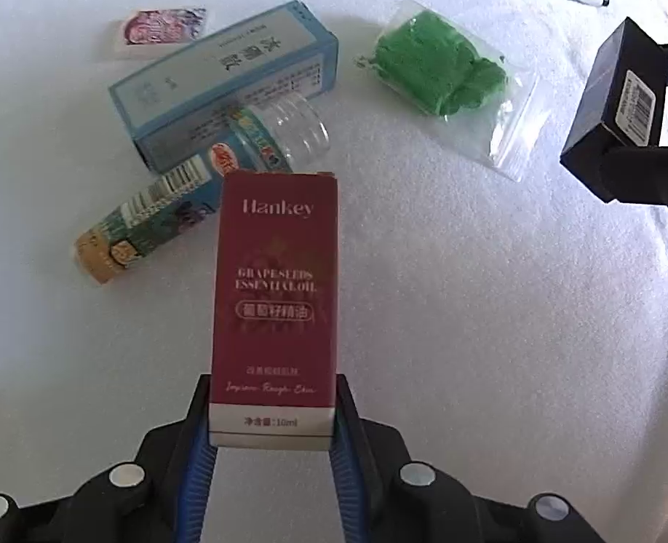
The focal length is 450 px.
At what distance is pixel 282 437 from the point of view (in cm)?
9.9

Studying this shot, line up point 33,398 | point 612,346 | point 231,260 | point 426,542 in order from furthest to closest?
point 612,346
point 33,398
point 231,260
point 426,542

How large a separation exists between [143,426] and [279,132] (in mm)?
112

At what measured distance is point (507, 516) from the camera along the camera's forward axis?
0.072 meters

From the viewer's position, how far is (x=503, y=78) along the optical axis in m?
0.176

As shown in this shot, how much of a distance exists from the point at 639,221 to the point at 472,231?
0.094 m

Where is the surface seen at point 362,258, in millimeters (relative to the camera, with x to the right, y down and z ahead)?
(10, -5, 162)

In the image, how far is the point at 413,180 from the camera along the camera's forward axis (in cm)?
17.2

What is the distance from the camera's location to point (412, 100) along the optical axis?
17.9cm

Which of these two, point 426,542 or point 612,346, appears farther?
point 612,346

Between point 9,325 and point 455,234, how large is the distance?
179 millimetres

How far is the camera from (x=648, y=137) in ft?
0.384

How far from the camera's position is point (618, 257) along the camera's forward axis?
17.3 cm

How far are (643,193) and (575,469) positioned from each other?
10.9 centimetres

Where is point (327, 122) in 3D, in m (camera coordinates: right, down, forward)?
(-0.001, -0.060, 0.176)

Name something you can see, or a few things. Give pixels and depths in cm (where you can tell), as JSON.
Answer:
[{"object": "small pink packet", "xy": [162, 28], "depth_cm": 18.0}, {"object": "dark red Hankey box", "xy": [276, 298], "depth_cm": 10.3}, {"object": "small clear bottle", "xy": [197, 182]}, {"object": "clear bag", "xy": [438, 62]}, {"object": "blue-white box", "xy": [223, 79], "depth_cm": 14.9}]

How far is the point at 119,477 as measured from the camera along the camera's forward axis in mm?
71
